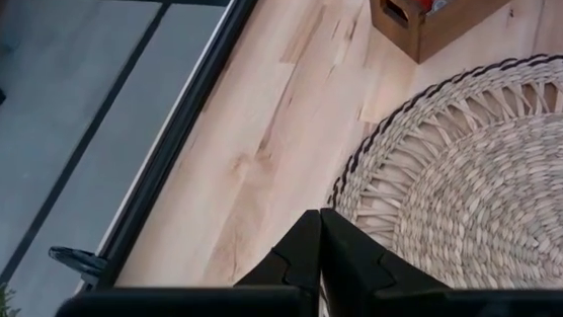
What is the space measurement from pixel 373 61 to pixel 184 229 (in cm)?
26.5

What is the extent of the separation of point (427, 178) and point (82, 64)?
2.292m

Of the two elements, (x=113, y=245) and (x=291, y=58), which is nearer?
(x=113, y=245)

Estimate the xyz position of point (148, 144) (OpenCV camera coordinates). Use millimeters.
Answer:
(-638, -67, 1597)

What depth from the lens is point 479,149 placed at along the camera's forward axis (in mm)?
270

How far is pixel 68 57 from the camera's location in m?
2.120

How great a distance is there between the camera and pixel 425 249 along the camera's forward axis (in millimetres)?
254

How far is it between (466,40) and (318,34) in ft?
0.520

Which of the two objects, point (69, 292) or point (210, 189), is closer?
point (210, 189)

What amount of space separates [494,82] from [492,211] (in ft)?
0.393

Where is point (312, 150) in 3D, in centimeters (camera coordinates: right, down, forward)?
(3.1, -0.8, 32.9)

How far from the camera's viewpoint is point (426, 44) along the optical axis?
312 mm

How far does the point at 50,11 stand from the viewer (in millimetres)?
2435

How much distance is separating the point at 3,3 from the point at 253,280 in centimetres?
367.4

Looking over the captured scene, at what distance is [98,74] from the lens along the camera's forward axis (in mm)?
1944

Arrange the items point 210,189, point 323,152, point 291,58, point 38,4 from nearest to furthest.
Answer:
point 323,152 < point 210,189 < point 291,58 < point 38,4

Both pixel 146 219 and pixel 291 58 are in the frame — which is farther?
pixel 291 58

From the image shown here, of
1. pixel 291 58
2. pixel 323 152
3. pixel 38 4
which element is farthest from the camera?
pixel 38 4

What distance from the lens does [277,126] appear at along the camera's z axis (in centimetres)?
35.5

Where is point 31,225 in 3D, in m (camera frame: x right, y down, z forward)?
(-1.237, 0.332, 1.642)

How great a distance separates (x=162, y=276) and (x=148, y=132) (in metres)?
1.430

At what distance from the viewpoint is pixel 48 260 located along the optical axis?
59.91 inches

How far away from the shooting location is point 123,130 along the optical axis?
1.697m
